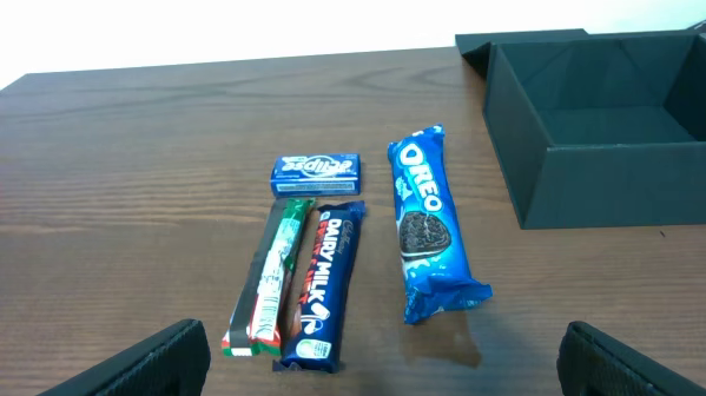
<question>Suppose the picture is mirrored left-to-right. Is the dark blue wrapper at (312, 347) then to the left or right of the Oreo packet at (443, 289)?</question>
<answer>right</answer>
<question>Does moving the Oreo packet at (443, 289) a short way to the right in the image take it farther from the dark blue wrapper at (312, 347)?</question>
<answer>yes</answer>
